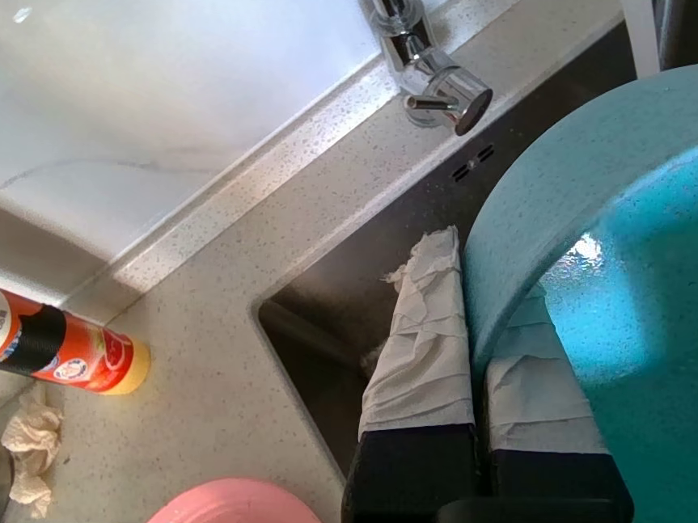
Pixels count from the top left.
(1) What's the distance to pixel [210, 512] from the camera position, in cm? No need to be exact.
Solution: Roughly 40cm.
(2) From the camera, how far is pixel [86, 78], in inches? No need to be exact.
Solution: Roughly 16in from the viewpoint.
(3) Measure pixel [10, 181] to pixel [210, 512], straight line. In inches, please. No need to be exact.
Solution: About 11in apart.
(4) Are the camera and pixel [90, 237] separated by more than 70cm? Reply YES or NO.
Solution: NO
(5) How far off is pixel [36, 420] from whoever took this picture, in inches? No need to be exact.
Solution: About 20in from the camera.
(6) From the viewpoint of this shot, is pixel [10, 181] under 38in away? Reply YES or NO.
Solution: YES
